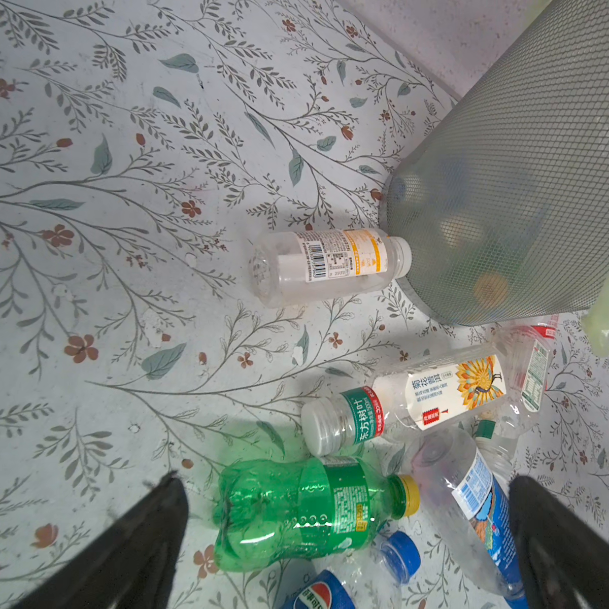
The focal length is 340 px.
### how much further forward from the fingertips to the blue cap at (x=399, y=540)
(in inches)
Still 4.3 in.

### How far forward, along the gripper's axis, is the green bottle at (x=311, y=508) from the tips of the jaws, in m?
0.085 m ahead.

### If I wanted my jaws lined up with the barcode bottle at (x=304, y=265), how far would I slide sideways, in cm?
About 3.4 cm to the left.

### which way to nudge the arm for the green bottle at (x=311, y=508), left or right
Left!

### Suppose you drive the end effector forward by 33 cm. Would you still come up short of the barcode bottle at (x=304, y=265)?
Nope.

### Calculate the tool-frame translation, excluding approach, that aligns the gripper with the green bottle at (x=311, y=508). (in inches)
The in-plane displacement from the gripper axis to the green bottle at (x=311, y=508) amounts to 1.0 in to the left and 5.1 in down.

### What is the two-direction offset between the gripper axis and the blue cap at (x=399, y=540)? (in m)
The alignment correction needed for the blue cap at (x=399, y=540) in the gripper's own frame is 0.041 m to the right and 0.204 m down.

